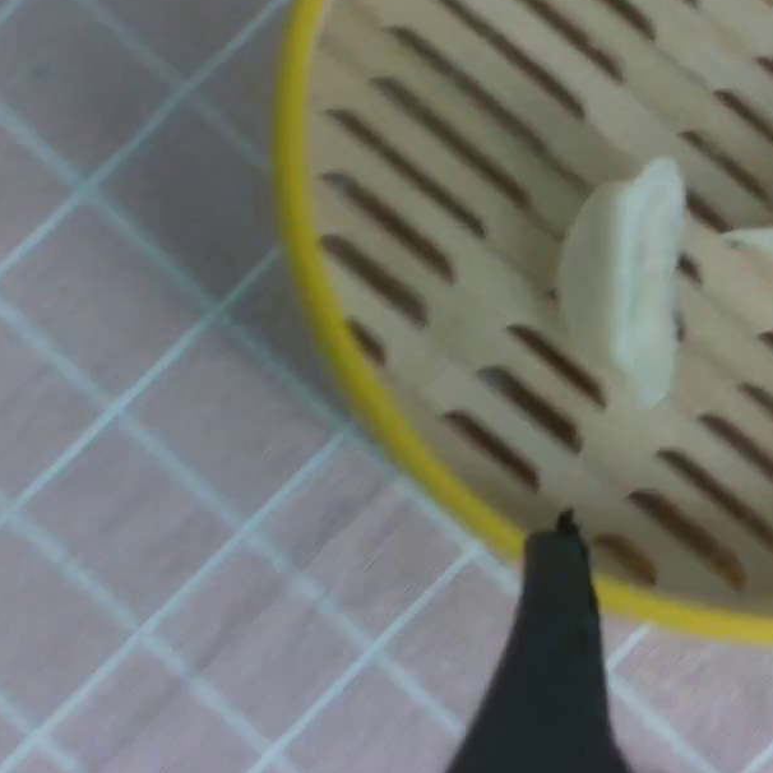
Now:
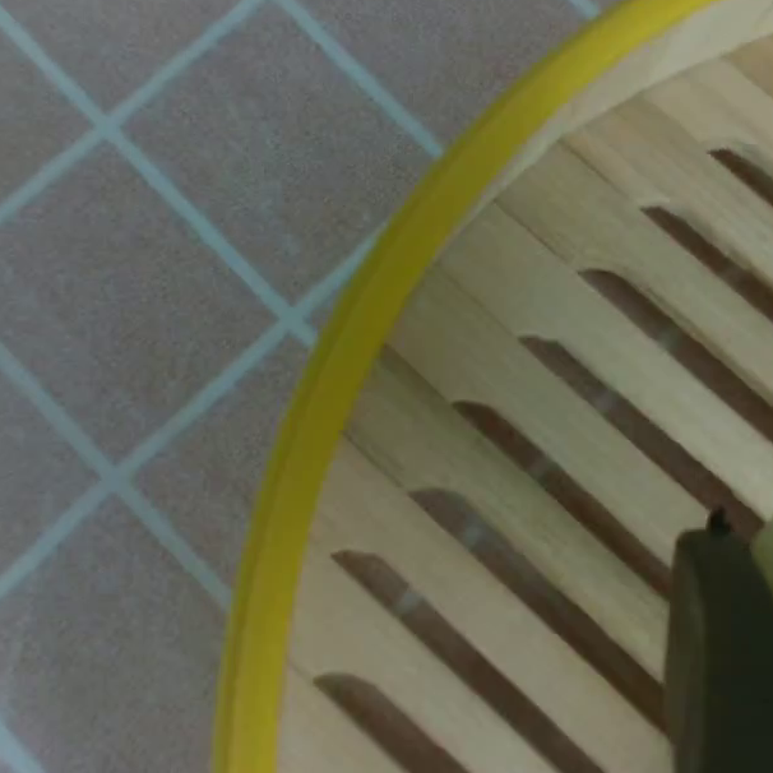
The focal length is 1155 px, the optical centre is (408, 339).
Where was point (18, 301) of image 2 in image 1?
out of view
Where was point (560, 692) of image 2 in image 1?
[449, 181]
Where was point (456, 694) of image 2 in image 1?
[391, 182]
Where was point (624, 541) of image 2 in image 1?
[486, 102]
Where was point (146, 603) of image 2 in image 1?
[207, 164]
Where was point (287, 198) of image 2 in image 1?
out of view
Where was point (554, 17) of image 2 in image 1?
out of view
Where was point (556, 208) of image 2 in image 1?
out of view
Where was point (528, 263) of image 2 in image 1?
out of view
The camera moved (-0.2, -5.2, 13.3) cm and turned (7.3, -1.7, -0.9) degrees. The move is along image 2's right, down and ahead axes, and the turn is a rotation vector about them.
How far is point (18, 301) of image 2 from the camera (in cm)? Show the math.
Match in image 1: out of view, so can't triangulate
Estimated depth ≈ 20.2 cm
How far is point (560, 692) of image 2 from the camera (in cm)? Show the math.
Match in image 1: (449, 181)
Lens distortion: small
Without the rotation = (449, 181) rotated by (-7.3, 1.7, 0.9) degrees = (484, 330)
Disparity in y = 330 − 692 = -362 px
Pixels from centre = 330 − 339 = -9 px
Depth = (focal length × move down − pixels from centre × move ahead) ÷ disparity = (1155 × (-5.2) − (-9) × 13.3) ÷ (-362) = (-6006 − (-119.7)) ÷ (-362) = -5886.3 ÷ (-362) = 16.3 cm
